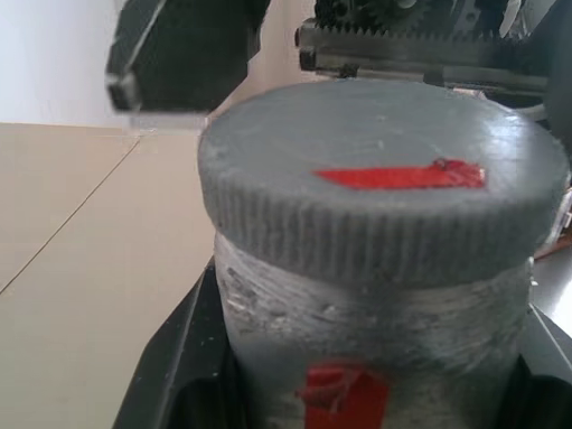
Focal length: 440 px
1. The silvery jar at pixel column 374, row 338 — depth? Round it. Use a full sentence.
In camera coordinates, the silvery jar at pixel column 374, row 338 has a depth of 0.05m.
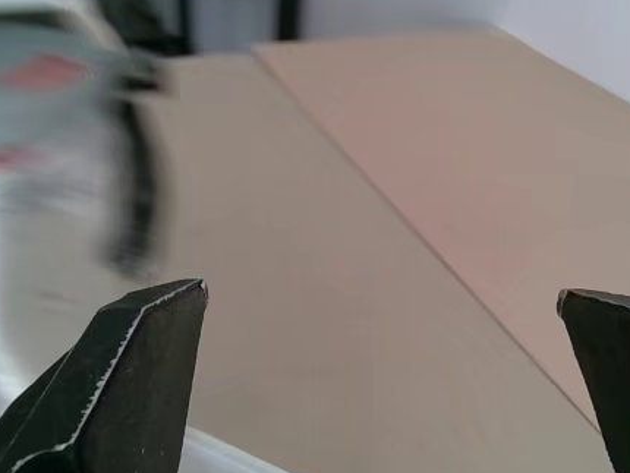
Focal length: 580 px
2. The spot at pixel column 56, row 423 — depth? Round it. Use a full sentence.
In camera coordinates, the spot at pixel column 56, row 423 has a depth of 0.06m.
